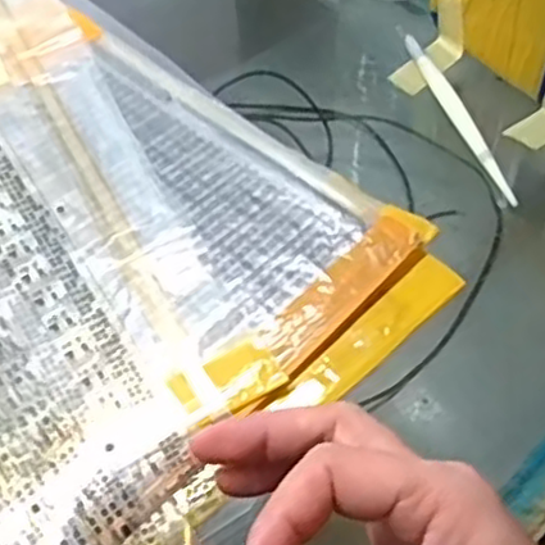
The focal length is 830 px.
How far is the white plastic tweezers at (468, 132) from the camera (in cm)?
44.3
